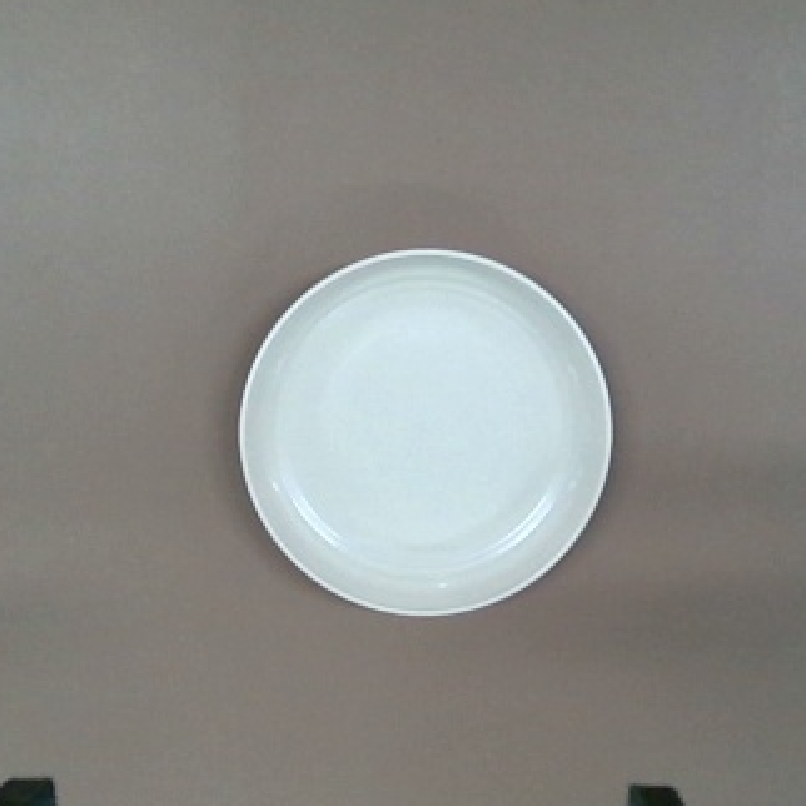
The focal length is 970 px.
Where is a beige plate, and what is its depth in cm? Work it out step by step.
Location: (424, 431)
Opposite edges: (239, 434), (612, 434)
Size in pixels = 612 - 239 = 373 px
Actual size ≈ 19.9 cm
Distance = focal length * actual size / size in pixels = 970 * 19.9 / 373 = 51.8 cm
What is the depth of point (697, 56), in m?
0.50
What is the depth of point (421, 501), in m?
0.54
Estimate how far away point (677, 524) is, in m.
0.55
